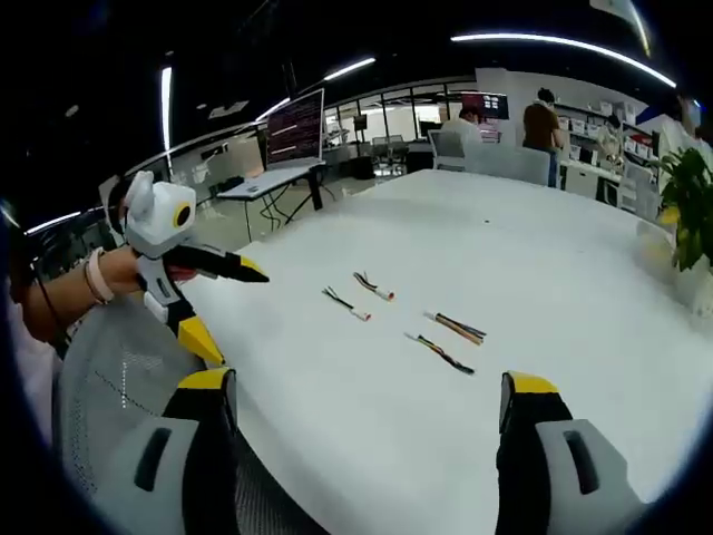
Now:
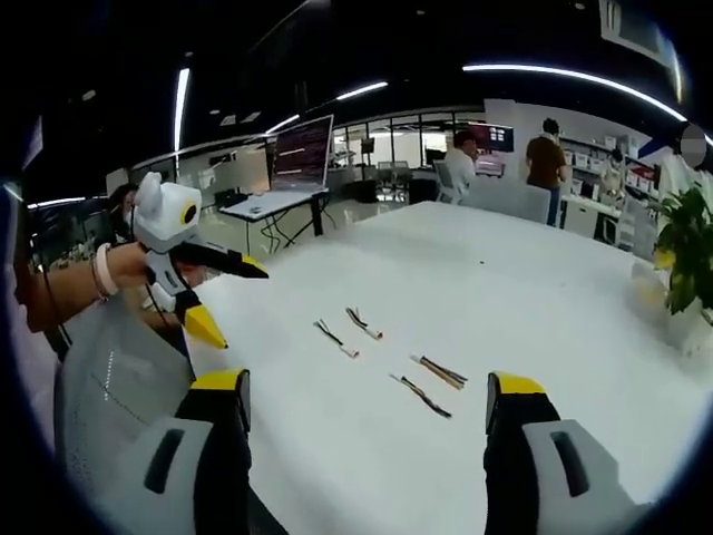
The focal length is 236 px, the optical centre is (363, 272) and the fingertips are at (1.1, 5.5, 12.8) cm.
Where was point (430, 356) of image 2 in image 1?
[444, 313]
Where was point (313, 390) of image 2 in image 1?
[325, 358]
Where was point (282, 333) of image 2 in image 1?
[288, 305]
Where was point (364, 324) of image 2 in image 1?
[374, 287]
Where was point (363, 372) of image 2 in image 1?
[376, 333]
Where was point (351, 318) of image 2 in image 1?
[359, 282]
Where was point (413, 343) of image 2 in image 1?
[426, 301]
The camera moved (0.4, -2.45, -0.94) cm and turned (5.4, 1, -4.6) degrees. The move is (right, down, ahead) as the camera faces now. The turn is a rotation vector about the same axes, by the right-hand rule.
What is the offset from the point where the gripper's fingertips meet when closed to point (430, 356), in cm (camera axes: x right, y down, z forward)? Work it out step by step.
Same point in image 1: (444, 313)
Lens distortion: too large to triangulate
Depth ≈ 28.6 cm
Right of the camera ≈ 8.7 cm
Down from the camera ≈ 11.0 cm
From the fingertips = (right, down, depth) - fingertips = (8.7, 11.0, 28.6) - (1.1, 5.5, 12.8) = (7.6, 5.5, 15.8) cm
Between the fingers? no
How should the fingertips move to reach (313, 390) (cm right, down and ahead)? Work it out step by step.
Same point in image 1: (325, 358)
Lens distortion: too large to triangulate
Depth ≈ 25.0 cm
Right of the camera ≈ -5.9 cm
Down from the camera ≈ 14.0 cm
From the fingertips = (right, down, depth) - fingertips = (-5.9, 14.0, 25.0) - (1.1, 5.5, 12.8) = (-7.0, 8.5, 12.2) cm
Between the fingers? no
